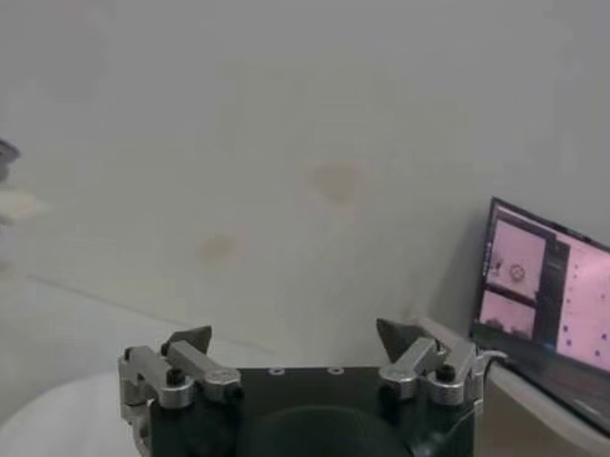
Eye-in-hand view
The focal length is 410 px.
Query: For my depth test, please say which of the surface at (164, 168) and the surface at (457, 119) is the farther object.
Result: Comparing the surface at (164, 168) with the surface at (457, 119), the object at greater depth is the surface at (457, 119).
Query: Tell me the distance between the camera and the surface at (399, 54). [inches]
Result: The surface at (399, 54) sits 28.5 inches from the camera.
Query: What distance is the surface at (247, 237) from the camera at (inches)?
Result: The surface at (247, 237) is at a depth of 27.4 inches.
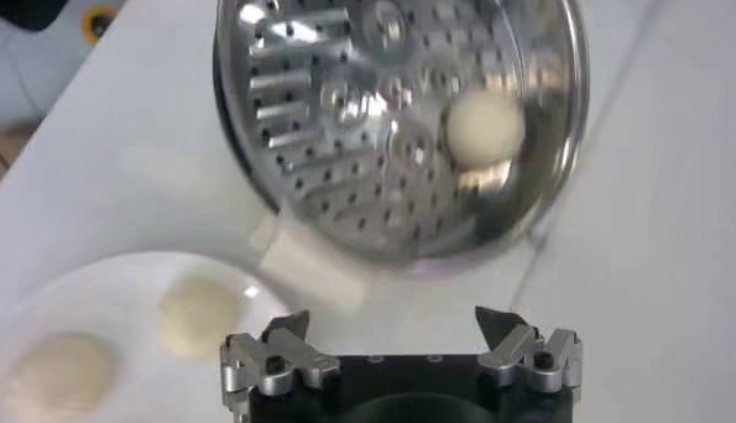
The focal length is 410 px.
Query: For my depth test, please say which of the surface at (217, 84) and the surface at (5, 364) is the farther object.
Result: Comparing the surface at (217, 84) with the surface at (5, 364), the object at greater depth is the surface at (5, 364).
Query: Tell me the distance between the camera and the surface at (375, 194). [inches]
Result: The surface at (375, 194) sits 14.1 inches from the camera.
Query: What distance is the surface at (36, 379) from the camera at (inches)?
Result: The surface at (36, 379) is at a depth of 15.3 inches.
